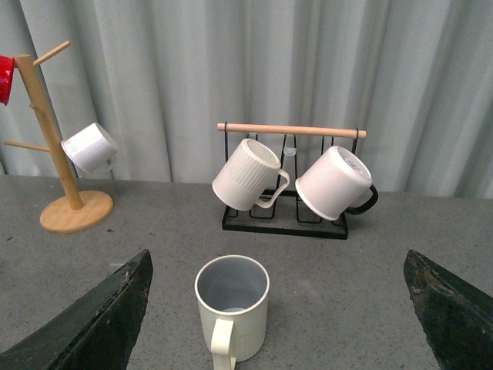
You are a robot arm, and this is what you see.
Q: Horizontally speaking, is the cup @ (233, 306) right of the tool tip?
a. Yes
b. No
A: b.
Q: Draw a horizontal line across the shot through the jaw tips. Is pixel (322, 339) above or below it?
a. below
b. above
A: a.
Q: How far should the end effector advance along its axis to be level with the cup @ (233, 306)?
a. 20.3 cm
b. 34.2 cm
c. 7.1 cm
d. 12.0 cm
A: a.
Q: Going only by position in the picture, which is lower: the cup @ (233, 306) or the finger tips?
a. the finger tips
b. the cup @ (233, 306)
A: b.
